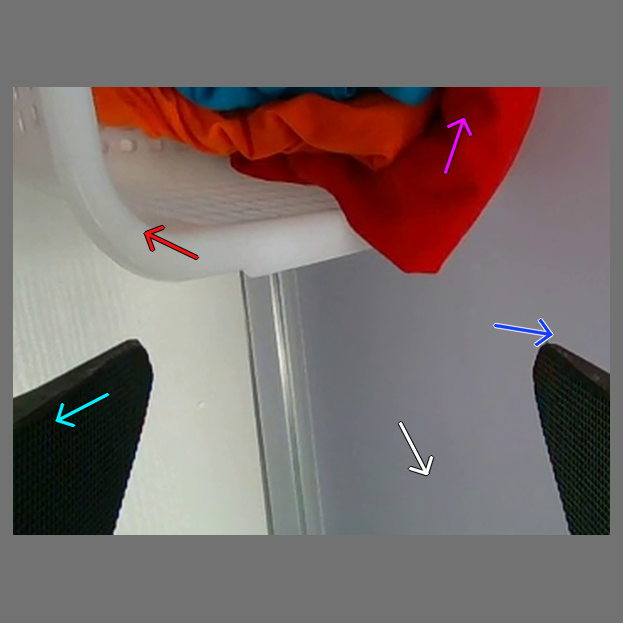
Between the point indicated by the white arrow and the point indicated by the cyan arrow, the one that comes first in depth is the point indicated by the cyan arrow.
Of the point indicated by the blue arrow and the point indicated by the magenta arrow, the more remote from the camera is the point indicated by the blue arrow.
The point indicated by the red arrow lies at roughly 7 inches from the camera.
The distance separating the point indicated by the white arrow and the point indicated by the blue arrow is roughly 5 inches.
